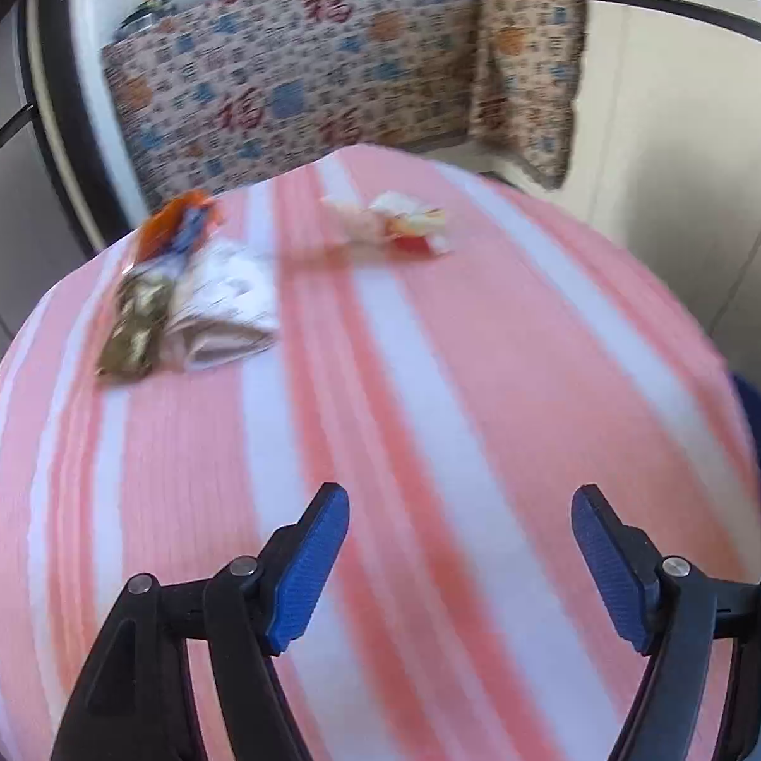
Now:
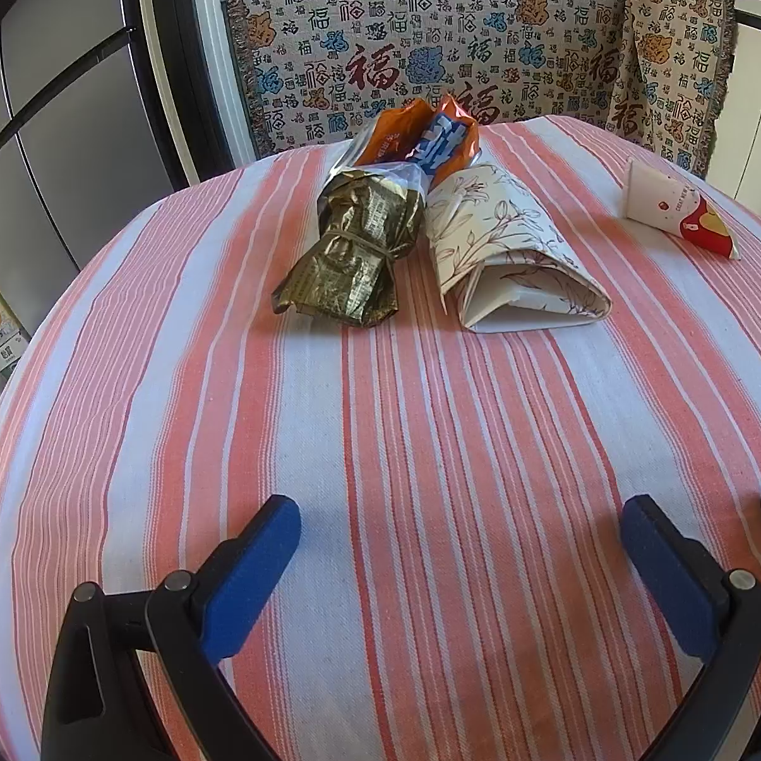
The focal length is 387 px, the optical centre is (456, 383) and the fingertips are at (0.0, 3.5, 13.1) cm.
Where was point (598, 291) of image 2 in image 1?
[261, 328]
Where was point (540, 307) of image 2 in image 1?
[223, 347]
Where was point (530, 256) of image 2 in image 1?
[193, 320]
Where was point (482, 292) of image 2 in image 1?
[186, 345]
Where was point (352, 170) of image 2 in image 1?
[124, 273]
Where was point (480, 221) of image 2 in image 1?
[178, 299]
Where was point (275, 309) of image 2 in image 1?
[97, 374]
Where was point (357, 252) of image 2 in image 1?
[134, 329]
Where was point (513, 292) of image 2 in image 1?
[203, 341]
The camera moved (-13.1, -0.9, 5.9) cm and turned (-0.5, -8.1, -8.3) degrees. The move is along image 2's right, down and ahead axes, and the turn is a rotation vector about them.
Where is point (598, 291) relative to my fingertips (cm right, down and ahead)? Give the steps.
Same point in image 1: (261, 328)
Lens distortion: too large to triangulate
Depth: about 14.2 cm
Right of the camera: about 5.6 cm
Down from the camera: about -3.6 cm
From the fingertips = (right, down, depth) - fingertips = (5.6, -3.6, 14.2) - (0.0, 3.5, 13.1) = (5.6, -7.1, 1.1) cm
If I closed now, would that point be between the fingertips? no
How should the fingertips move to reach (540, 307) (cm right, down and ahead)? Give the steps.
Same point in image 1: (223, 347)
Lens distortion: too large to triangulate
Depth: about 14.7 cm
Right of the camera: about 3.3 cm
Down from the camera: about -3.0 cm
From the fingertips = (right, down, depth) - fingertips = (3.3, -3.0, 14.7) - (0.0, 3.5, 13.1) = (3.3, -6.5, 1.6) cm
If I closed now, would that point be between the fingertips? no
